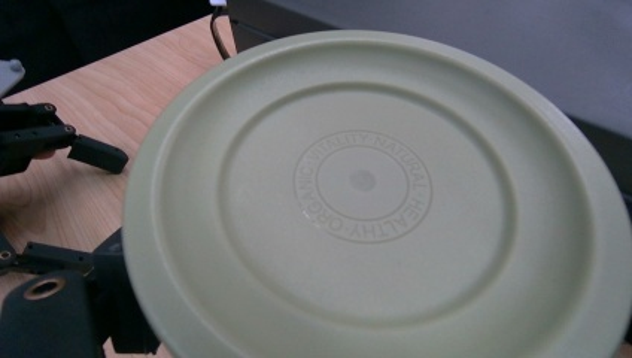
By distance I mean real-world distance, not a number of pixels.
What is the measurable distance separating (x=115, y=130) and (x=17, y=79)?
0.140 metres

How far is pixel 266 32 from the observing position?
18.8 cm

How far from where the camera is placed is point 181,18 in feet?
3.715

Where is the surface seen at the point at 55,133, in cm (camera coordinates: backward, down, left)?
(-24.3, -3.4, 19.6)

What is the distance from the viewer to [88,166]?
29.3 centimetres

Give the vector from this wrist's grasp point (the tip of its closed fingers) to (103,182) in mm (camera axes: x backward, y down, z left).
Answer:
(-169, -3, 194)

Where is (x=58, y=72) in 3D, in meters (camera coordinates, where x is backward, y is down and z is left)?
(-0.989, -0.327, 0.789)

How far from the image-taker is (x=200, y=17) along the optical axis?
1173 millimetres

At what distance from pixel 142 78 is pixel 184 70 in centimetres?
4.8

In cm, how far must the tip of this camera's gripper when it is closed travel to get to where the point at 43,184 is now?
29.9

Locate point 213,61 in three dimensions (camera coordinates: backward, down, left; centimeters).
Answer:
(-40.1, -14.5, 12.6)

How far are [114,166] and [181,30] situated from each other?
272 mm

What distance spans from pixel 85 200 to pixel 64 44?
98.5 cm

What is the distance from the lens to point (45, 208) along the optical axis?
26.5 centimetres

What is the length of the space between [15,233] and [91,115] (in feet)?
0.464

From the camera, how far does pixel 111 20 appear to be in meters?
1.001

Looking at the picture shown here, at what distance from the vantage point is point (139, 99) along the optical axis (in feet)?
1.169

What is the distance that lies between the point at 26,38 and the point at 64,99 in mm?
811

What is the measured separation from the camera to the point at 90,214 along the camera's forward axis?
0.261m

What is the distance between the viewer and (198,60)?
1.326ft
